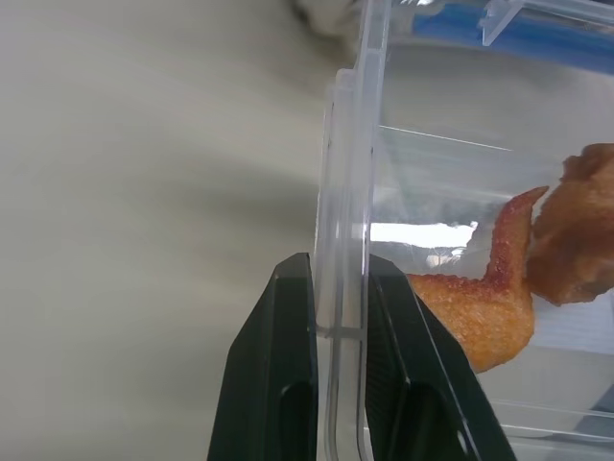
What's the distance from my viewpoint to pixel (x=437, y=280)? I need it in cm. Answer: approx. 11.8 cm
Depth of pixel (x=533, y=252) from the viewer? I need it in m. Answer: approx. 0.134 m
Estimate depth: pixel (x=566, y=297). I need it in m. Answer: approx. 0.126 m
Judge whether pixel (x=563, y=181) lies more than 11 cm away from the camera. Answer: yes
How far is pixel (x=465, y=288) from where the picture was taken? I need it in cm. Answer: approx. 11.9 cm
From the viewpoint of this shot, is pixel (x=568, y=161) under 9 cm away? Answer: no
